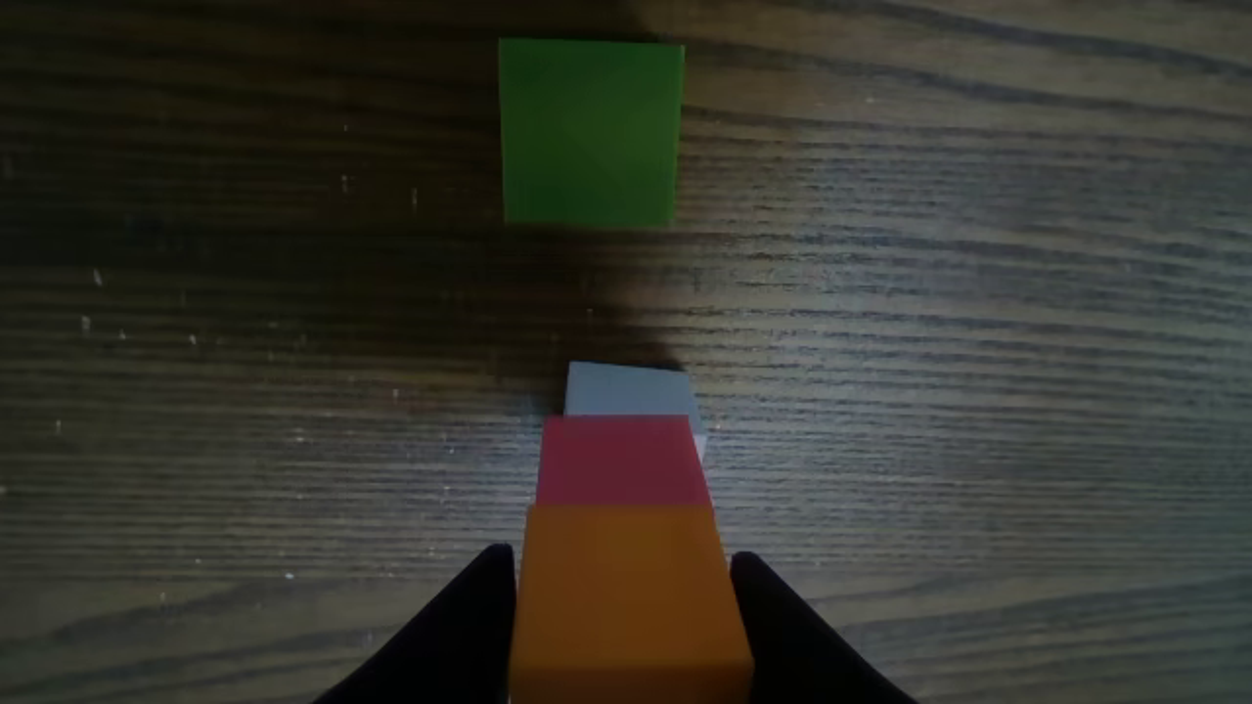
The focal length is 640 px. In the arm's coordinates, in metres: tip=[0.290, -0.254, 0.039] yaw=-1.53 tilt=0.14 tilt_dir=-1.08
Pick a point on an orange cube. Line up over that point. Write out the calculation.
Orange cube: at (628, 626)
Where the gripper would land: (600, 425)
Gap right in the image ≈ 0.001 m
Gap up in the image ≈ 0.015 m (as if seen from straight overhead; perspective puts the point's pixel below the landing spot)
Image right, in the arm's axes = (cos(yaw), sin(yaw)) = (cos(-1.53), sin(-1.53)) = (0.041, -0.999)
Image up, in the arm's axes = (-sin(yaw), cos(yaw)) = (0.999, 0.041)
Move = gap right × image right + gap up × image up = 0.001 × (0.041, -0.999) + 0.015 × (0.999, 0.041) = (0.015, 0.000) m
Target = tip + move = (0.290, -0.254) + (0.015, 0.000) = (0.305, -0.254) m
Distance to move = √(0.015² + 0.000²) = 0.015 m
Lined up before the move (within 0.02 m)? 0.015 < 0.02, so yes
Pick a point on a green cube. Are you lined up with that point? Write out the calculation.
Green cube: at (589, 90)
Where the gripper would land: (600, 425)
Gap right in the image ≈ -0.001 m
Gap up in the image ≈ 0.070 m
Image right, in the arm's axes = (cos(yaw), sin(yaw)) = (cos(-1.53), sin(-1.53)) = (0.041, -0.999)
Image up, in the arm's axes = (-sin(yaw), cos(yaw)) = (0.999, 0.041)
Move = gap right × image right + gap up × image up = -0.001 × (0.041, -0.999) + 0.070 × (0.999, 0.041) = (0.070, 0.004) m
Target = tip + move = (0.290, -0.254) + (0.070, 0.004) = (0.360, -0.250) m
Distance to move = √(0.070² + 0.004²) = 0.070 m
Lined up (within 0.02 m)? 0.070 ≥ 0.02, so no
